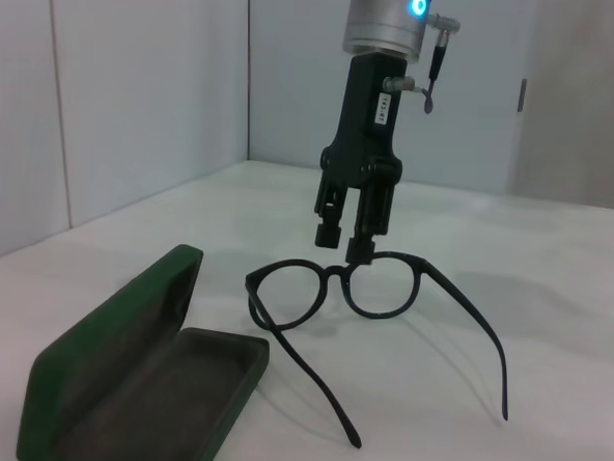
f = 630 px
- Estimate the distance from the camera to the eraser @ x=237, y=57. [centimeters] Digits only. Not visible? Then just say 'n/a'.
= n/a
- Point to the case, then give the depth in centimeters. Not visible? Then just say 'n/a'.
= x=134, y=386, 36.2 cm
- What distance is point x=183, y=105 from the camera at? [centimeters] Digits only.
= 79.8
